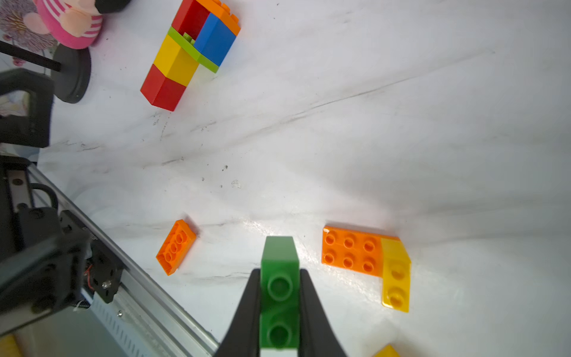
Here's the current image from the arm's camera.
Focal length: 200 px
is the camera less than 62 cm away from the surface at [202, 80]
(yes/no)

Yes.

How much farther than the surface at [400, 29] is the surface at [118, 142] from the camera, in cm?

15.6

i need the depth for the surface at [108, 92]
[cm]

34.1

Find the distance between the surface at [102, 278] and the surface at [98, 267]. [cm]

1.8

Need depth of the surface at [98, 267] from the camera. [cm]

32.4

distance camera the surface at [191, 280]
[cm]

26.3

depth from camera for the surface at [102, 278]
[cm]

32.2

